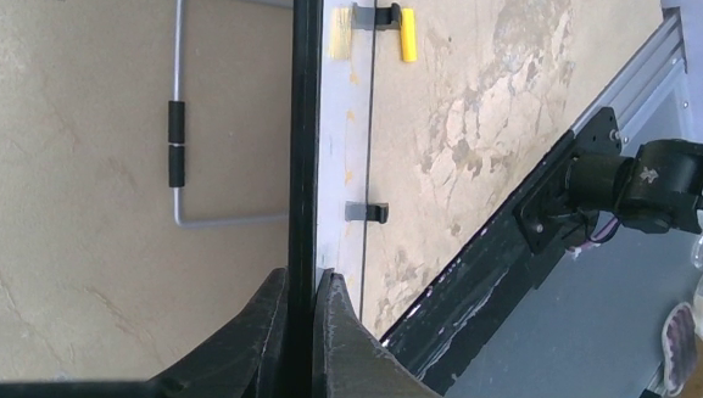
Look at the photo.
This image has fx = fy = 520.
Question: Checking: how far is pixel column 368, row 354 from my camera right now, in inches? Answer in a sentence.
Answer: I'd say 3.4 inches.

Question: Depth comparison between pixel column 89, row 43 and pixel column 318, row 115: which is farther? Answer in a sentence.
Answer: Pixel column 89, row 43 sits farther back.

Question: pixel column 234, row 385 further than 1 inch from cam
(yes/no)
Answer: Yes.

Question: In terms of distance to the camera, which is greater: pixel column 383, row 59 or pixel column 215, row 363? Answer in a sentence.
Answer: That's pixel column 383, row 59.

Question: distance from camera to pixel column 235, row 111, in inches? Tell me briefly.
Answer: Approximately 14.0 inches.

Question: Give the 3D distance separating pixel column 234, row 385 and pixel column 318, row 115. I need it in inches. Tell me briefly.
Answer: About 2.2 inches, straight-line.

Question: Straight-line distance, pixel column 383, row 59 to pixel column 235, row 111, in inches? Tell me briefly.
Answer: Somewhere around 5.4 inches.

